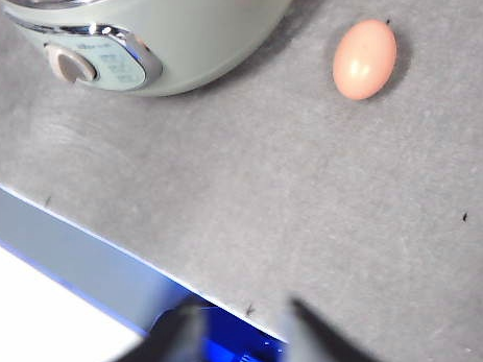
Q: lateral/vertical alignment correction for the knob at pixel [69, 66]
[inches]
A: Left by 4.9 inches; up by 1.9 inches.
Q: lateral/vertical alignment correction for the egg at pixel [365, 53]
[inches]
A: Right by 3.4 inches; up by 2.2 inches.
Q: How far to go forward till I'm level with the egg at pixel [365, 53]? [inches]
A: 9.2 inches.
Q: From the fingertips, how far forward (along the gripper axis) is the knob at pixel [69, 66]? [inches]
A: 9.6 inches.
